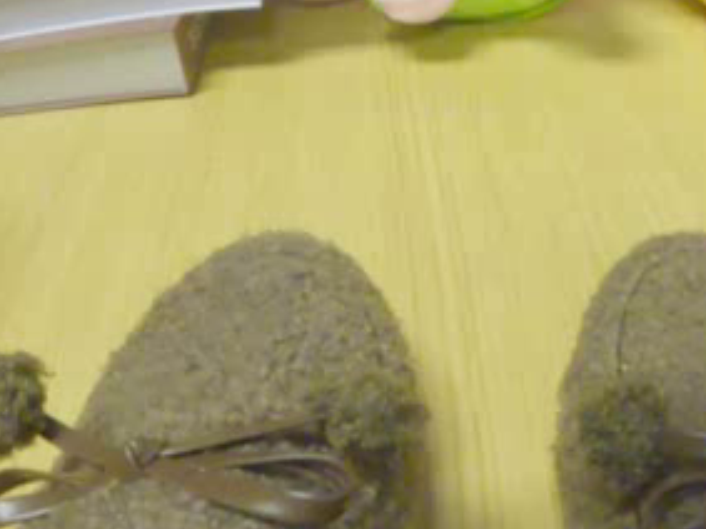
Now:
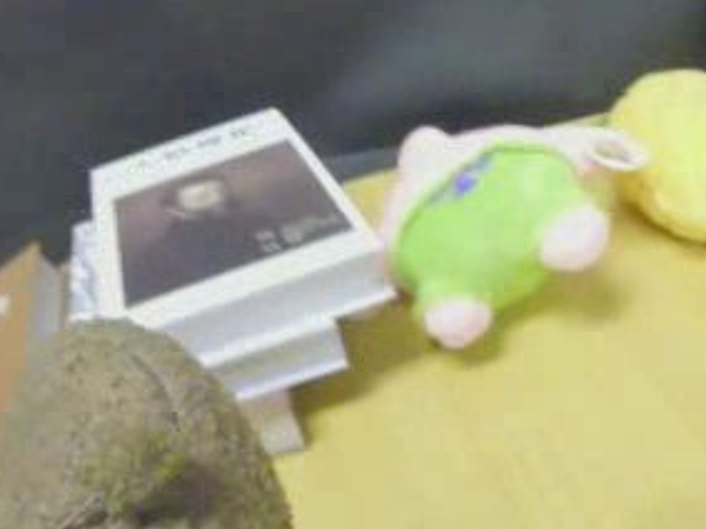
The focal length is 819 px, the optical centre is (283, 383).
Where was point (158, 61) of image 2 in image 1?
out of view
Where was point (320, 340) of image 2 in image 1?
out of view
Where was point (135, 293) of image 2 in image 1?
out of view
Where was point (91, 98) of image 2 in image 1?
out of view
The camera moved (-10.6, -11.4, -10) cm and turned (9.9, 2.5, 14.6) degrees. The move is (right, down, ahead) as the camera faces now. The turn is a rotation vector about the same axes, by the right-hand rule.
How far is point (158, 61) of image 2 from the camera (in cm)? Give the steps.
In image 1: out of view, so can't triangulate
Depth by eye ≈ 76.6 cm
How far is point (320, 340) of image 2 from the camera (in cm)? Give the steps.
In image 1: out of view, so can't triangulate
Depth by eye ≈ 48.2 cm
